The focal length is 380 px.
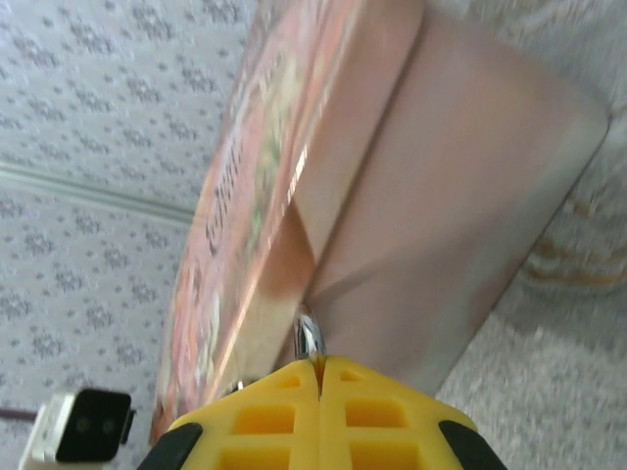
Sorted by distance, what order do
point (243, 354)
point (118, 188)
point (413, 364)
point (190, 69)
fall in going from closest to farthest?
1. point (243, 354)
2. point (413, 364)
3. point (190, 69)
4. point (118, 188)

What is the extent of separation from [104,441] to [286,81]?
24.6 centimetres

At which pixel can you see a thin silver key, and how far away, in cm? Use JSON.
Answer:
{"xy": [311, 338], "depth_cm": 9.2}

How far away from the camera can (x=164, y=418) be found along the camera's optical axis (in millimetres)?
187

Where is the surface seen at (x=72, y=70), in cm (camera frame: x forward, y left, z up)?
(50.9, 32.5, 22.3)

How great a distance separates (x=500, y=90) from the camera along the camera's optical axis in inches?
3.40

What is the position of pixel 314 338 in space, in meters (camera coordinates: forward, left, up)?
(0.092, 0.000, -0.025)

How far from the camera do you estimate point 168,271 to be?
2.570ft

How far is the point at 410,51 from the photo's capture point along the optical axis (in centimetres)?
7.8

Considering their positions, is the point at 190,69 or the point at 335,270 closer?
the point at 335,270

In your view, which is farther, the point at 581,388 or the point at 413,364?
the point at 413,364

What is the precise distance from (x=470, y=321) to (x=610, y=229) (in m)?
0.048

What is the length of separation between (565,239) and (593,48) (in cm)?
6.2

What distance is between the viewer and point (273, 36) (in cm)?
14.8

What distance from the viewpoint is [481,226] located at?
0.342 feet

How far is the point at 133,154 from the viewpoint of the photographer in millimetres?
668

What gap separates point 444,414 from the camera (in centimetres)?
6.5

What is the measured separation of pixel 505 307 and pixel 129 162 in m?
0.707
